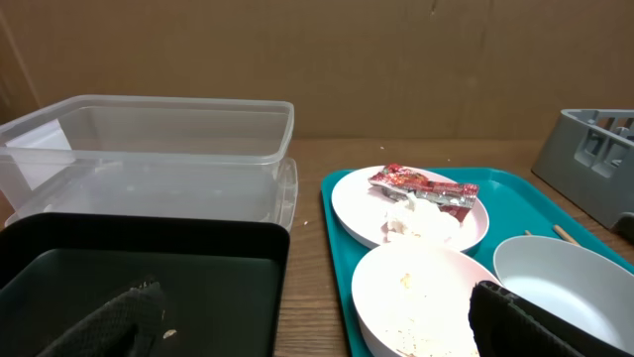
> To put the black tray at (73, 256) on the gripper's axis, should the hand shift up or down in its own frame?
For pointing at the black tray at (73, 256), the required vertical shift in the gripper's own frame is down.
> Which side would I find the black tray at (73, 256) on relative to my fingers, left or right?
That's left.
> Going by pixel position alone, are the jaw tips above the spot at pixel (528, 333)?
Yes.
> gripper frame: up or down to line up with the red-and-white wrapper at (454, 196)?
Shift down.
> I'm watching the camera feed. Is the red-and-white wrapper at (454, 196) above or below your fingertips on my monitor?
The red-and-white wrapper at (454, 196) appears above the fingertips in the image.
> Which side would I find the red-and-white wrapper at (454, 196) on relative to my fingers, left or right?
That's right.
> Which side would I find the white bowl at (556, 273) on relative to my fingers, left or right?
That's right.
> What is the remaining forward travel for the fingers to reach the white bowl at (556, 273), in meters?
I'd say 0.164 meters.
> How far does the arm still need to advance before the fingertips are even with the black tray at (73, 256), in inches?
Roughly 7.3 inches.
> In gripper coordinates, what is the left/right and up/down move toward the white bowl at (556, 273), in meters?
It's 0.228 meters right and 0.142 meters down in the gripper's frame.
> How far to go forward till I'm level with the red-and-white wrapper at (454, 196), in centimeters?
The red-and-white wrapper at (454, 196) is 25.8 centimeters ahead.
